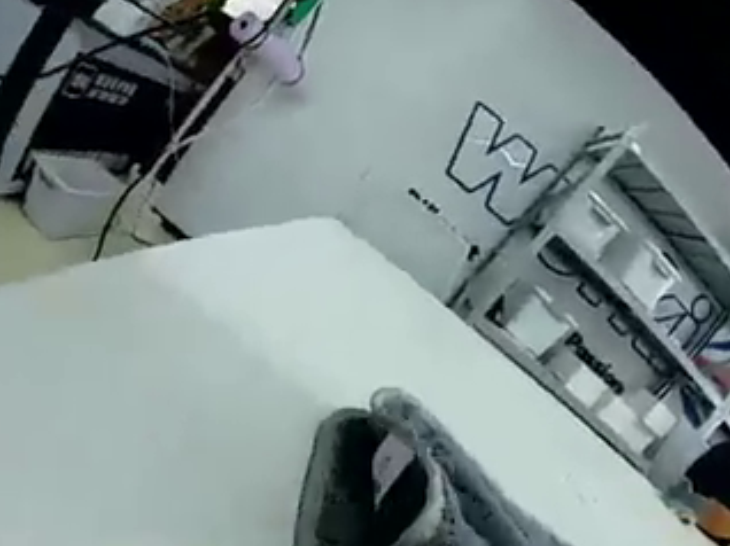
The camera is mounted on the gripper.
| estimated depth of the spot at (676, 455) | 149.9 cm |
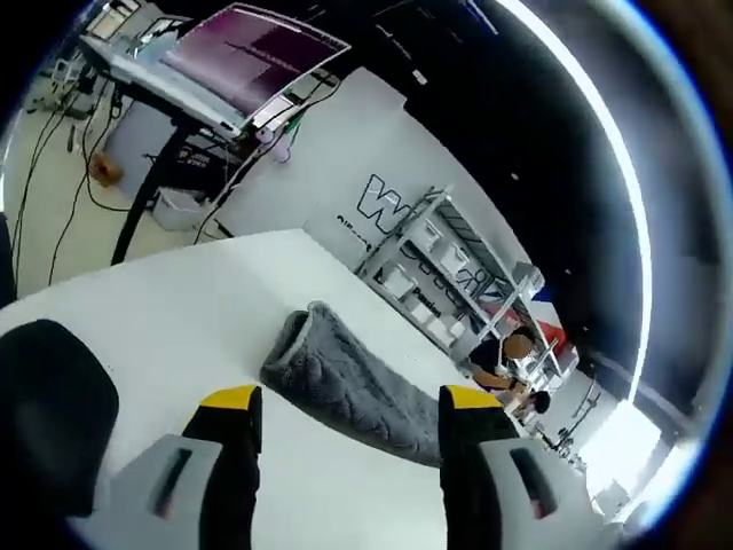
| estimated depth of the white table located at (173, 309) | 14.0 cm |
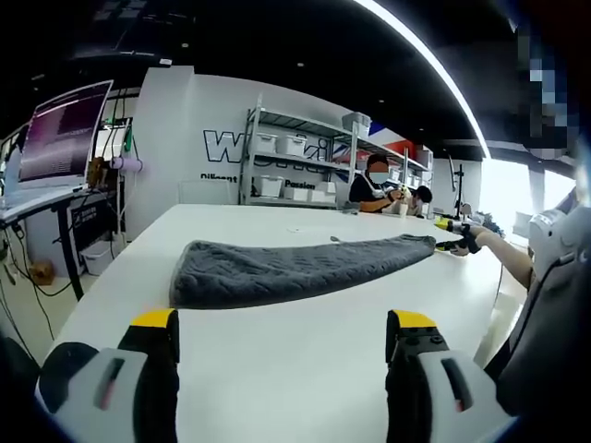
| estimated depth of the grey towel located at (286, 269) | 28.3 cm |
